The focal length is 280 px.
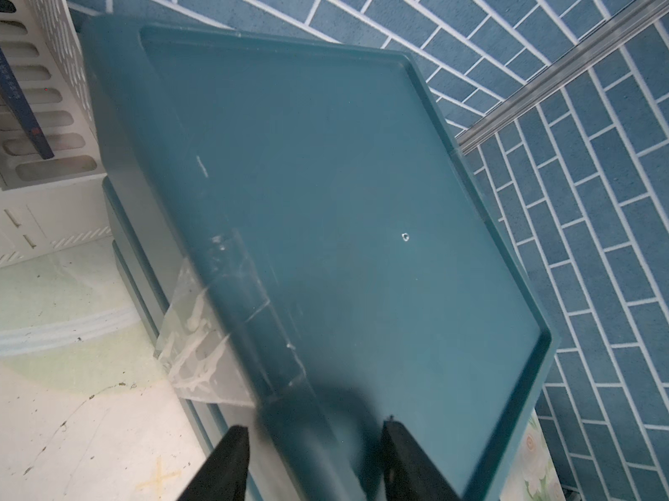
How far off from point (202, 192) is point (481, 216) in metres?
0.179

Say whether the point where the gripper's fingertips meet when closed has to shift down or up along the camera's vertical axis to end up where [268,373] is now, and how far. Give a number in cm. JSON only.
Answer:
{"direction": "up", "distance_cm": 2.4}

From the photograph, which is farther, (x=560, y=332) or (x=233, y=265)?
(x=560, y=332)

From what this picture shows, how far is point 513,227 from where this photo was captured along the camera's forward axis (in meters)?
0.666

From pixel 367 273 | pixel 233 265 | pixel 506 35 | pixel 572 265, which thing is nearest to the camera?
pixel 233 265

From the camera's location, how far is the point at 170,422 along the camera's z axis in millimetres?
235

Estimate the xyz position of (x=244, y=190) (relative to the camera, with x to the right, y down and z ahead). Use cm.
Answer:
(-3.2, -1.9, 9.7)

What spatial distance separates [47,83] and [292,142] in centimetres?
32.1

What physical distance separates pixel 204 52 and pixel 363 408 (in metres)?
0.136

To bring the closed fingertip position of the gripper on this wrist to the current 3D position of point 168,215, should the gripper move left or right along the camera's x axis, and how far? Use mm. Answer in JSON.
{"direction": "left", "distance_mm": 43}

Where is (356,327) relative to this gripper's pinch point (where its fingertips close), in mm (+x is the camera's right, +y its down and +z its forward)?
(14, -27, 13)

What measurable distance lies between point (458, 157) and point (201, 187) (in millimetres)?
174

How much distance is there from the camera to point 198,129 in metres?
0.096

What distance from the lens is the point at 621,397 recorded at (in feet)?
1.742

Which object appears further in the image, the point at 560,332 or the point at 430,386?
the point at 560,332

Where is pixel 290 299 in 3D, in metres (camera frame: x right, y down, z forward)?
(-0.015, 0.016, 0.094)

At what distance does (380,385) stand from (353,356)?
0.015 m

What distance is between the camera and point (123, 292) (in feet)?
0.807

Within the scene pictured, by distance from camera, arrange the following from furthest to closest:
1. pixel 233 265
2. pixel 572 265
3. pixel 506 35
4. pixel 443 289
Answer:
pixel 572 265, pixel 506 35, pixel 443 289, pixel 233 265

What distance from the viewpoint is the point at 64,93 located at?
10.59 inches

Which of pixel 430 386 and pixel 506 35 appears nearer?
pixel 430 386

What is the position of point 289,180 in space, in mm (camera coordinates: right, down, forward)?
(-18, -26, 111)

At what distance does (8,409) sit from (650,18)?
0.916 m

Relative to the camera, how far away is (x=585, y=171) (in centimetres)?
56.8

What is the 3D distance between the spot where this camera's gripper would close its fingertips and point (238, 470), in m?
0.028

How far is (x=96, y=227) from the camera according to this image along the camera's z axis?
22.9cm

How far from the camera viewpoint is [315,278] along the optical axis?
0.335 feet
